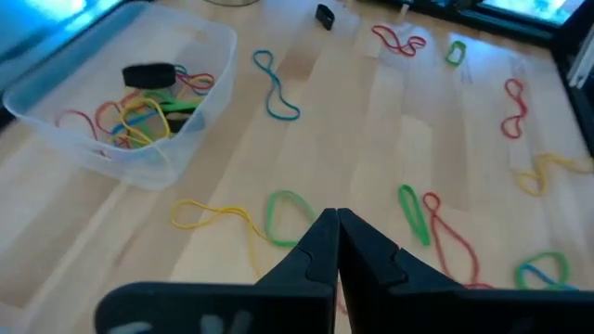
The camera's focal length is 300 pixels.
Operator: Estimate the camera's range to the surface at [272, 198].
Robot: 32.2 cm
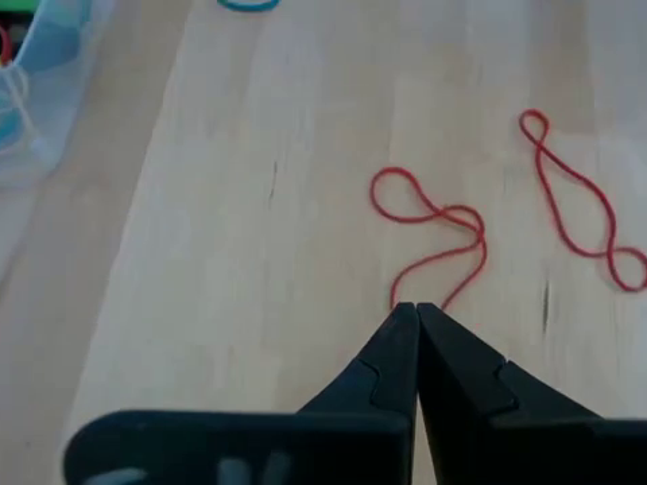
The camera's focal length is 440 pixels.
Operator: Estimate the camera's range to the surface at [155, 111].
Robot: 26.7 cm
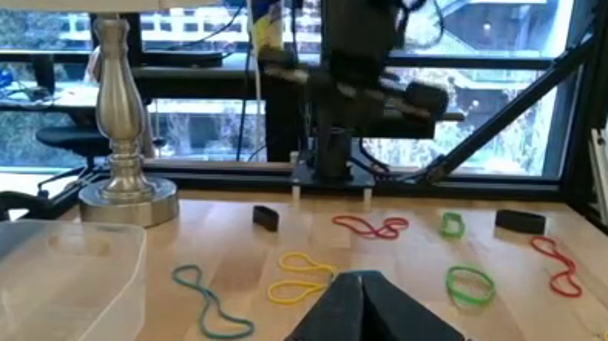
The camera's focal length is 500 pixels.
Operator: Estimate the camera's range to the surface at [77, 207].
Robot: 67.9 cm
